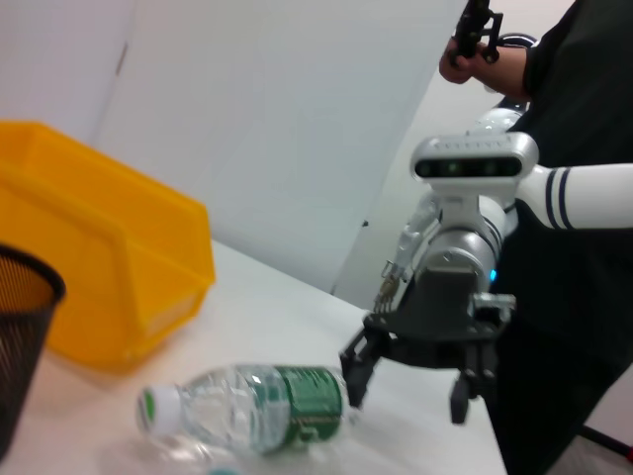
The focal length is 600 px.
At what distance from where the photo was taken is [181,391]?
0.400m

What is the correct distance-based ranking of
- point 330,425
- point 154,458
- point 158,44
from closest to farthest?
point 154,458 → point 330,425 → point 158,44

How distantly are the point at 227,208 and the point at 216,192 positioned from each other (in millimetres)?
29

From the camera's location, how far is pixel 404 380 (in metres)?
0.681

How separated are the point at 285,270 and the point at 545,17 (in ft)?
6.448

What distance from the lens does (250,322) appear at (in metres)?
0.656

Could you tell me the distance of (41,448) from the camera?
36.4 centimetres

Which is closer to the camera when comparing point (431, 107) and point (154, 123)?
point (154, 123)

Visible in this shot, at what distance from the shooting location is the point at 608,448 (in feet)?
9.618

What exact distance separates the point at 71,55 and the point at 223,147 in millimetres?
232

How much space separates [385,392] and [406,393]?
3.2 cm

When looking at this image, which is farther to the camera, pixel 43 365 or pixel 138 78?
pixel 138 78

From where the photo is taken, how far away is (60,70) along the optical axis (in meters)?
0.709

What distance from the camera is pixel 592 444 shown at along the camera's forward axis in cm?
290.2

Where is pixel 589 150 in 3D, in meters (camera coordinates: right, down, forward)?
(0.437, -0.138, 0.948)

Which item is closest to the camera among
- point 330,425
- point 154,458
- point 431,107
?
point 154,458

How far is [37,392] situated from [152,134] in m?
0.524

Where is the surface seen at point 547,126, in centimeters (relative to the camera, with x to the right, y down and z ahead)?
(39.2, -18.7, 100.0)

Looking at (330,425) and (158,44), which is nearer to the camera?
(330,425)

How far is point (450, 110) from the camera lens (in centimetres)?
255.8

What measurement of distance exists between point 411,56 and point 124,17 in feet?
1.267

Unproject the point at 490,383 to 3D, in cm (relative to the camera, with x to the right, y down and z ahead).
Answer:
(11.5, 9.2, 38.7)

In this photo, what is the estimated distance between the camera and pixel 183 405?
0.392 meters
